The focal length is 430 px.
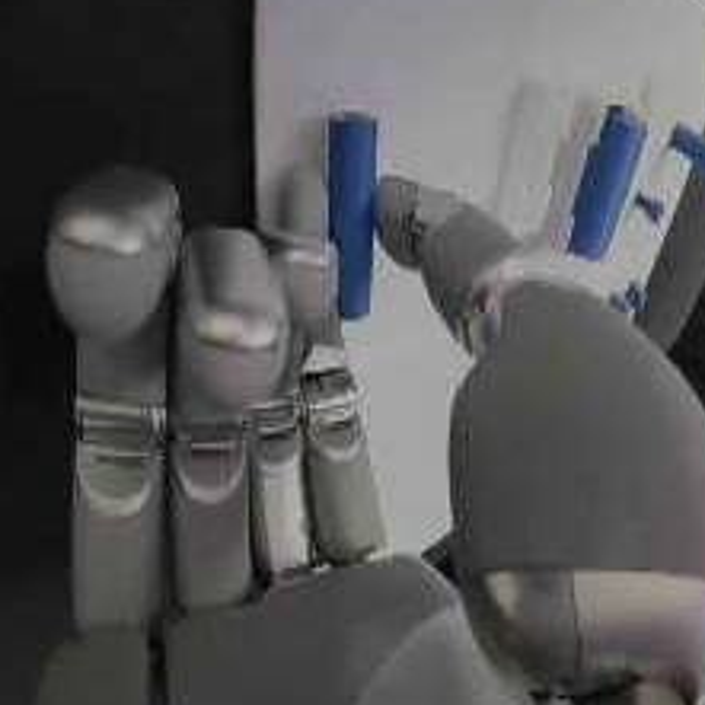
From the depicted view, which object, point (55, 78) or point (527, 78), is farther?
point (527, 78)

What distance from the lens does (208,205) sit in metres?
0.121

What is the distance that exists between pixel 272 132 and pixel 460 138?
0.073m

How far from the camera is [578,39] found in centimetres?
14.6

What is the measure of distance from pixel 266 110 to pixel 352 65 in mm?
28

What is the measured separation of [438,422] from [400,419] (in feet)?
0.125

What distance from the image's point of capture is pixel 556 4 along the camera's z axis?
13.2 centimetres

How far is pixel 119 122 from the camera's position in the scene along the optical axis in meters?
0.096

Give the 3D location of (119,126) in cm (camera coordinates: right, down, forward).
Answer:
(-6.1, -4.6, 9.6)

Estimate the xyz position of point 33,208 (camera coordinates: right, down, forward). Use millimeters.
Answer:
(-86, -29, 94)

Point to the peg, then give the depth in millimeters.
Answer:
[355,212], 127 millimeters

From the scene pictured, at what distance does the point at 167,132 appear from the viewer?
103 millimetres

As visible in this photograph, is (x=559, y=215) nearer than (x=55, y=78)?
No

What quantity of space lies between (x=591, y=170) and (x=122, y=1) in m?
0.188

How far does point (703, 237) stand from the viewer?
44.6cm

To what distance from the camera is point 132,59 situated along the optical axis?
89 millimetres

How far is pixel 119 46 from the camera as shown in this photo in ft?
0.281

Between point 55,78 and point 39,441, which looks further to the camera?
point 39,441
